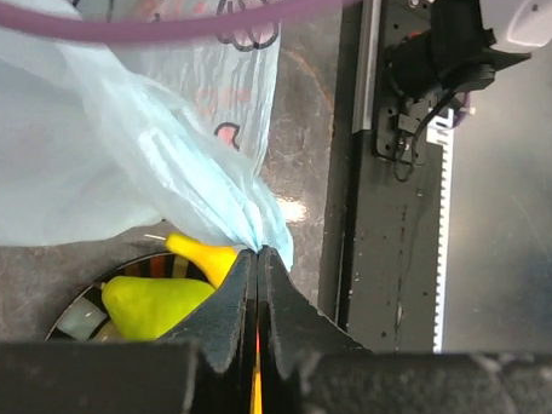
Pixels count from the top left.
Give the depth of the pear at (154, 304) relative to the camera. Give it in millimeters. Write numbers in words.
three hundred twenty-three millimetres
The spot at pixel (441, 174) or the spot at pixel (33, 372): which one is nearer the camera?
the spot at pixel (33, 372)
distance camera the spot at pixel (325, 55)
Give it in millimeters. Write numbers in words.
four hundred ninety millimetres
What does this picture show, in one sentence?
It shows a gripper at the end of a crumpled, translucent plastic bag, above a green pear and a yellow object, with dark mechanical equipment at the right.
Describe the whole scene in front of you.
Your dark gripper is holding or touching the end of a thin, translucent pale blue plastic sheet or bag with some dark and pink markings. Below it, a green pear and a yellow object sit in or by a dark round container on a mottled grey-brown surface. On the right are a dark metal rail, a black mechanical part with a cable, and a white toothed strip.
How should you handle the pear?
Grip it gently to avoid bruising it.
